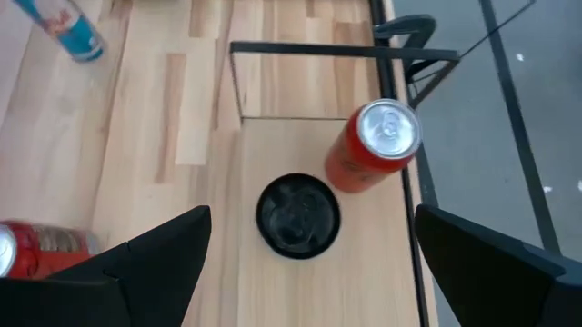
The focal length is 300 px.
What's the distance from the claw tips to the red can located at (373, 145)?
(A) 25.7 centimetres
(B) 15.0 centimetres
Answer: B
